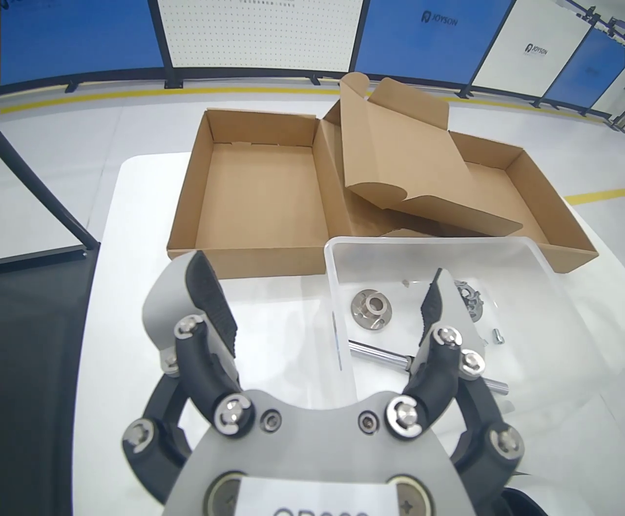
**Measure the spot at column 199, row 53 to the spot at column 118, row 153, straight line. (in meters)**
about 0.934 meters

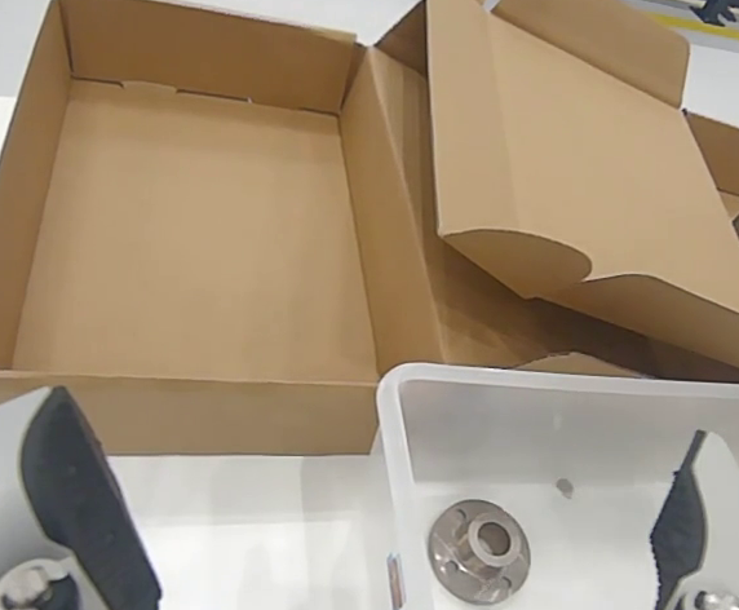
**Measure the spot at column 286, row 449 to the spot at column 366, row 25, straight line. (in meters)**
about 1.756 meters

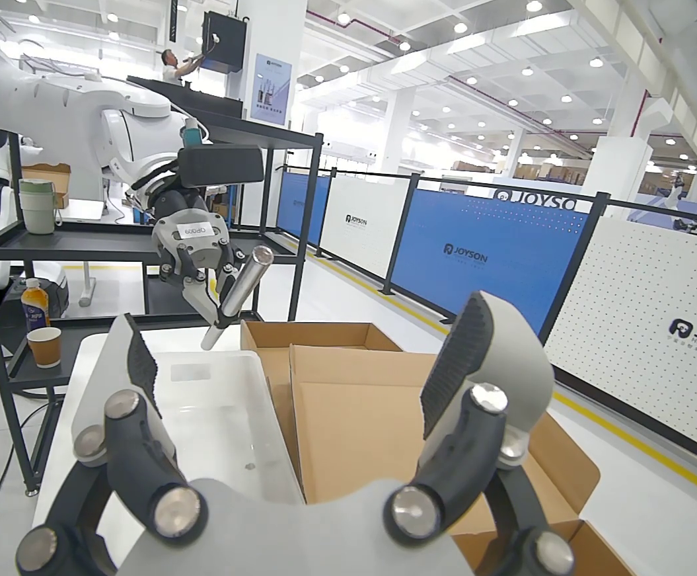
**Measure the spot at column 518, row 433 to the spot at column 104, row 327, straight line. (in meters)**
about 1.237 meters

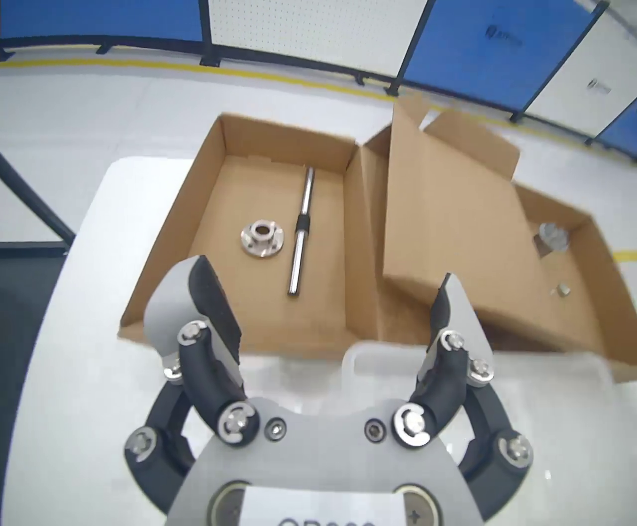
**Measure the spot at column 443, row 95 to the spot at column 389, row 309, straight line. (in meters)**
about 2.465 meters

